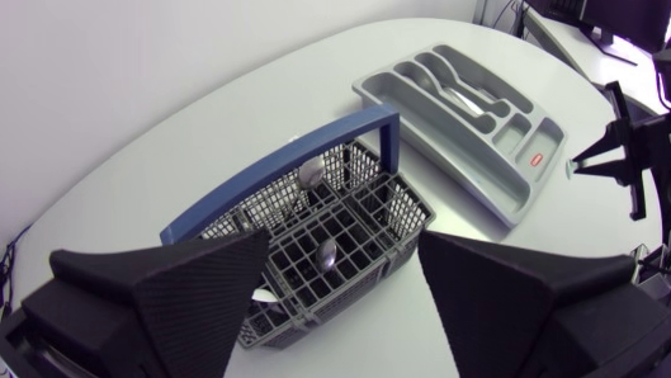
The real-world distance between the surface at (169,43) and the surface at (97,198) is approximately 35 cm.
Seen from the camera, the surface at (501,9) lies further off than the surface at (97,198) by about 58 cm.
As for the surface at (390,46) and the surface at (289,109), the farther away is the surface at (390,46).
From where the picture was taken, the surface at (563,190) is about 40 cm away.
